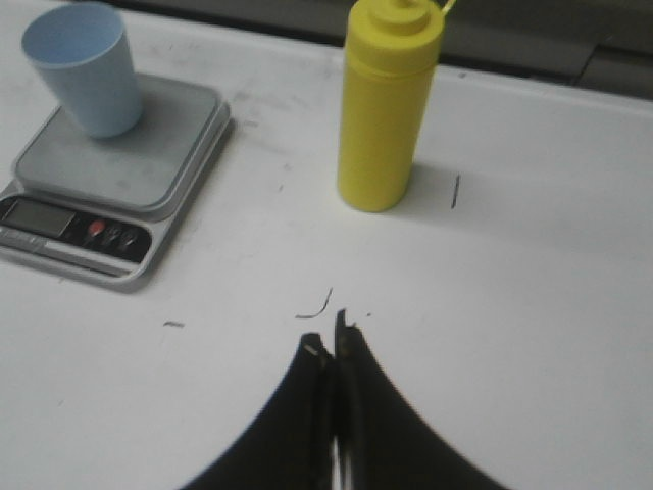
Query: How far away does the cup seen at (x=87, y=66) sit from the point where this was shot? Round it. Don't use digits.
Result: thirty-six centimetres
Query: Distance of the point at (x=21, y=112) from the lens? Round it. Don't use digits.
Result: fifty centimetres
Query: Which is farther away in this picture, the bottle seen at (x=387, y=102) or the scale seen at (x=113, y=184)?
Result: the scale
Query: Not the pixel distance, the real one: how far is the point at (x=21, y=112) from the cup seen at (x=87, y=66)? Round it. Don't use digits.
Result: nineteen centimetres
